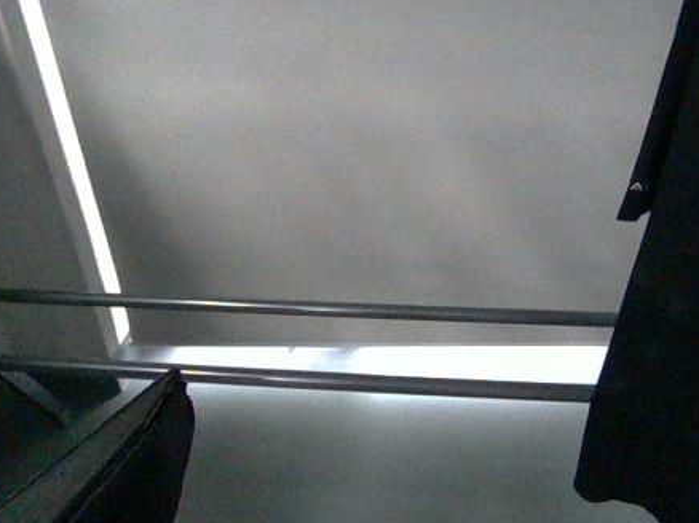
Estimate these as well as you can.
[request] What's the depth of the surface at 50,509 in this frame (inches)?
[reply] 2.8 in
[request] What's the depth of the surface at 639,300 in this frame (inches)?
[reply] 28.6 in
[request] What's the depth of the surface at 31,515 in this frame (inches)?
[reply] 2.8 in
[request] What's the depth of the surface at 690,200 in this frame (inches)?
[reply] 25.3 in
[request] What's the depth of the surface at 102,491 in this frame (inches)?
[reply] 3.0 in
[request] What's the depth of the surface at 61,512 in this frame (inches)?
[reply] 2.8 in
